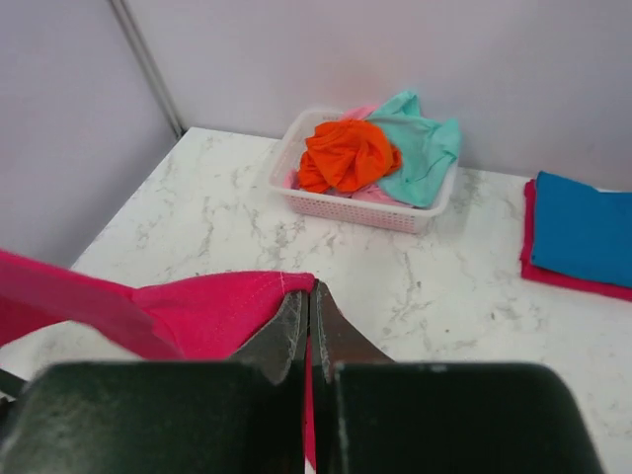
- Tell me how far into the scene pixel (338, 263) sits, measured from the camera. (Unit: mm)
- 734 millimetres
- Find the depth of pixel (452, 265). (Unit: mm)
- 698 millimetres
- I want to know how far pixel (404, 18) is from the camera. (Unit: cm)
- 66.1 centimetres
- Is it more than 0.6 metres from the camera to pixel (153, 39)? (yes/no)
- yes
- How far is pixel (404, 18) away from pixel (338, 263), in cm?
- 44.7 centimetres
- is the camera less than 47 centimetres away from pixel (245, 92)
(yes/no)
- no
